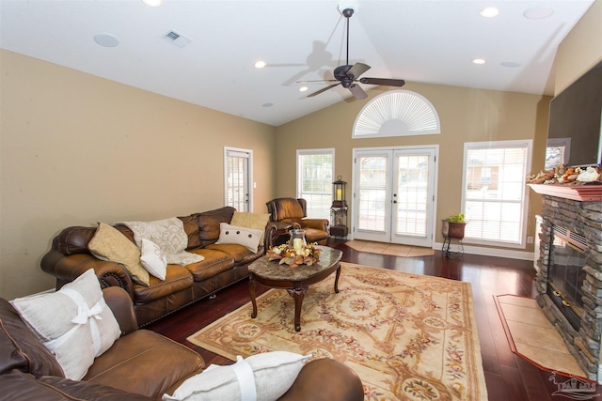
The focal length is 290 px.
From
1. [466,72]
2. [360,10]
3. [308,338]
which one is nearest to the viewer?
[308,338]

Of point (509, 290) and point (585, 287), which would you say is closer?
point (585, 287)

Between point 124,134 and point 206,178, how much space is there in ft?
5.28

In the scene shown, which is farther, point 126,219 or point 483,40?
point 126,219

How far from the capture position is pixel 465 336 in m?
2.66

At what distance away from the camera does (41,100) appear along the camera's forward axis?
3113 millimetres

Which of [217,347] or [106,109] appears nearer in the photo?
[217,347]

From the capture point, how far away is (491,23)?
2.92 metres

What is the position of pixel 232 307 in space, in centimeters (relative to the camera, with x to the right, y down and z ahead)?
(-79, 124, 330)

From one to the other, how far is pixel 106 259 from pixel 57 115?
1.82 metres

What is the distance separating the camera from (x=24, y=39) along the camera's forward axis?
278 cm

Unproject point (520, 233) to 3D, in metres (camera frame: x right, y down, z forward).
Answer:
(3.90, 0.58, 5.06)

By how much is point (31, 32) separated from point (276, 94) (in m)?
3.35

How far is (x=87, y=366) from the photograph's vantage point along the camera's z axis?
149cm

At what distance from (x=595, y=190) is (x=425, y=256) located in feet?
11.0

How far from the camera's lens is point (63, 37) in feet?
9.28

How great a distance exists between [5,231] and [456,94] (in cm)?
681

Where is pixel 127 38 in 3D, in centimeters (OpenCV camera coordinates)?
(-182, -170, 299)

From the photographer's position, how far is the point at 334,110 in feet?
21.5

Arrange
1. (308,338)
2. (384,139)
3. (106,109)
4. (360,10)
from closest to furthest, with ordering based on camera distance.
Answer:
1. (308,338)
2. (360,10)
3. (106,109)
4. (384,139)

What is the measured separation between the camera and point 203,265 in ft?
11.1

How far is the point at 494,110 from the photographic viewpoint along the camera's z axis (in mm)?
5043

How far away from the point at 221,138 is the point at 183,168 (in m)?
1.11
